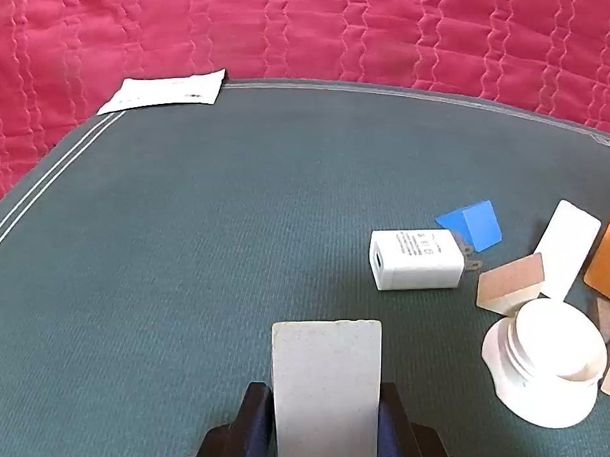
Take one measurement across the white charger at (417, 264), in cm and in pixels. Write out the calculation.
True size ≈ 3.0 cm
Endpoints: (416, 229), (418, 288)
Size in the image = √((418 − 416)² + (288 − 229)²) = 59 px
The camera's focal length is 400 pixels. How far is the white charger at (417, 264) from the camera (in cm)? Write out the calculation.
Depth = focal length × true size / size in the image = 400 × 3.0 / 59 = 20.3 cm
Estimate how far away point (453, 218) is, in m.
0.233
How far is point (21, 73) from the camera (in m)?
0.420
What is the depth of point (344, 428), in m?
0.107
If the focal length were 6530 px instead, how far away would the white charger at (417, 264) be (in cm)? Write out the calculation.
Depth = focal length × true size / size in the image = 6530 × 3.0 / 59 = 332.0 cm
